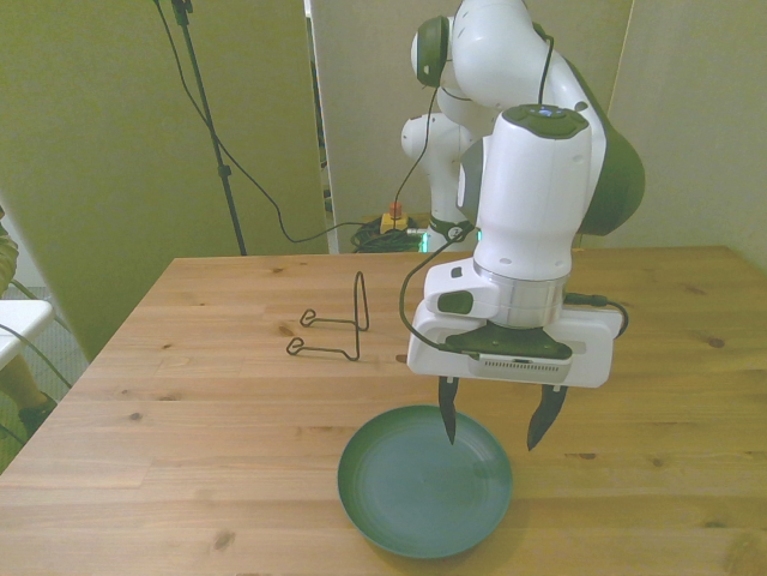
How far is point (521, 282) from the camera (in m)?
0.391
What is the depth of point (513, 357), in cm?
45.3
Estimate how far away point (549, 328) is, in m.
0.434
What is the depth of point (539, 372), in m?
0.457
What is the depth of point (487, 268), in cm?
40.6
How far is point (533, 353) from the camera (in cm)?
44.8
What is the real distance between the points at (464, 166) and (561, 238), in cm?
12.0
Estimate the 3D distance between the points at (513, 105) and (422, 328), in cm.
33.0
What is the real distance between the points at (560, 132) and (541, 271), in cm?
10.9
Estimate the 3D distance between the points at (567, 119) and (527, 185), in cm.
5.9
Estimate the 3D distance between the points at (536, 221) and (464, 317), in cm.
10.8
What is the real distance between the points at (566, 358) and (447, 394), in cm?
12.4
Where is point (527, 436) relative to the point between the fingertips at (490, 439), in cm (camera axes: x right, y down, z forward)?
4.1, -0.5, -0.3
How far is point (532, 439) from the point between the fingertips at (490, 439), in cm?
4.6
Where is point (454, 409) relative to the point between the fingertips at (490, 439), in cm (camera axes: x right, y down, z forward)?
-4.4, -4.1, -2.7
